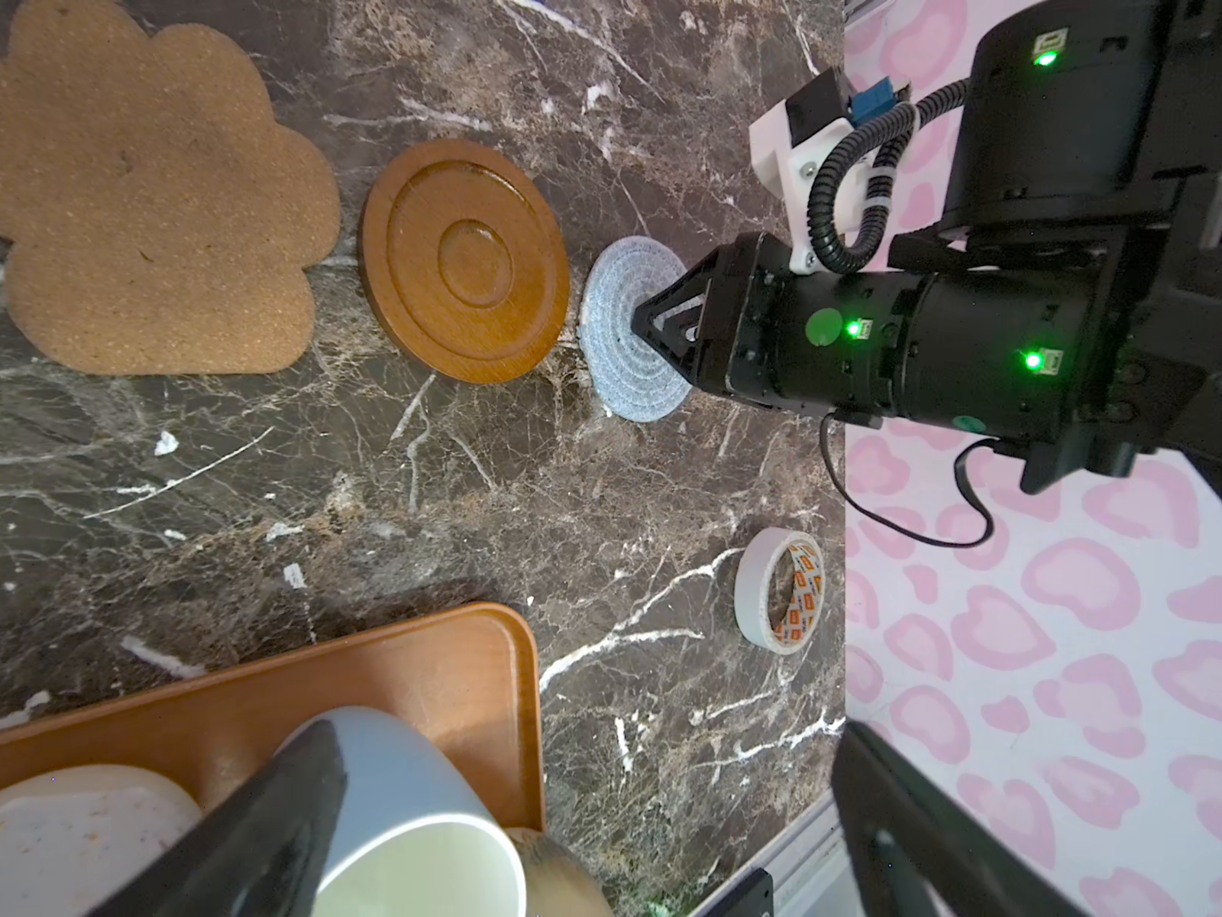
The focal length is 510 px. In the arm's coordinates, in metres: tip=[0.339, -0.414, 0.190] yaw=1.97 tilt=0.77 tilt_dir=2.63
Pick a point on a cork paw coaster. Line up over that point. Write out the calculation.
Cork paw coaster: at (110, 144)
Where the gripper would land: (341, 571)
Offset right in the picture ≈ -0.073 m
Offset up in the picture ≈ 0.153 m
Picture right, in the arm's axes = (cos(yaw), sin(yaw)) = (cos(1.97), sin(1.97)) = (-0.389, 0.921)
Picture up, in the arm's axes = (-sin(yaw), cos(yaw)) = (-0.921, -0.389)
Move = offset right × picture right + offset up × picture up = -0.073 × (-0.389, 0.921) + 0.153 × (-0.921, -0.389) = (-0.113, -0.127) m
Target = tip + move = (0.339, -0.414) + (-0.113, -0.127) = (0.226, -0.541) m
Distance to move = √((-0.113)² + (-0.127)²) = 0.170 m
Already lined up (within 0.02 m)? 0.170 ≥ 0.02, so no
